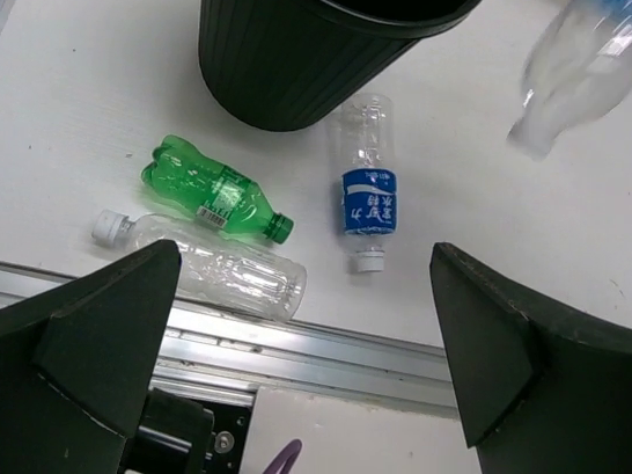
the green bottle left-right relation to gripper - Left.
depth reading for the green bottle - 45.1 cm.
